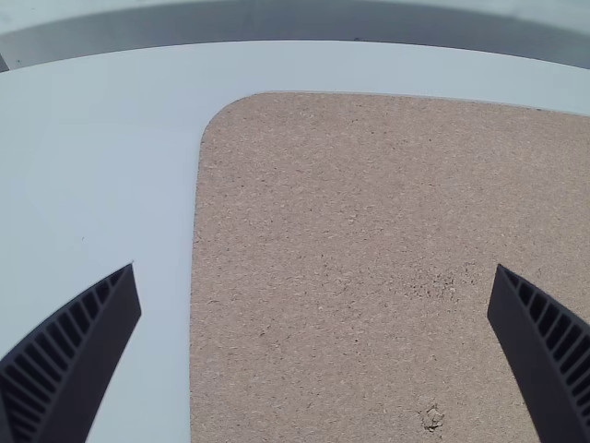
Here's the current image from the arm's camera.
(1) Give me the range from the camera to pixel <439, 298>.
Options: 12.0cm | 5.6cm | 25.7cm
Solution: 25.7cm
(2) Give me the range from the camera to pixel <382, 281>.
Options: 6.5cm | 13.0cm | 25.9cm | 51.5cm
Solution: 25.9cm
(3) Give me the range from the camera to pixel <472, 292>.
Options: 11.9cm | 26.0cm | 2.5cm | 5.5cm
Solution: 26.0cm
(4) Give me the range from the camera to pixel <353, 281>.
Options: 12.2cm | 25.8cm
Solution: 25.8cm
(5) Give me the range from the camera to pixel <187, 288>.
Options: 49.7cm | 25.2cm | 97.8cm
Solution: 25.2cm
